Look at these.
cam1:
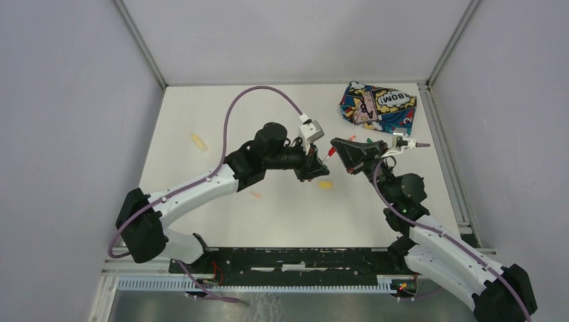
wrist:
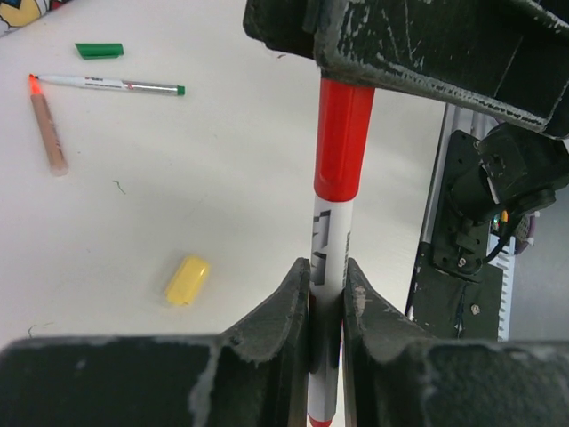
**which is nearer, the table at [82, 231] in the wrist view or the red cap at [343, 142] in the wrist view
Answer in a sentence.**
Looking at the table at [82, 231] in the wrist view and the red cap at [343, 142] in the wrist view, what sits nearer the lens is the red cap.

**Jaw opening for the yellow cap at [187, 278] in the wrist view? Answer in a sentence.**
The span of the yellow cap at [187, 278] in the wrist view from edge to edge is 26 mm.

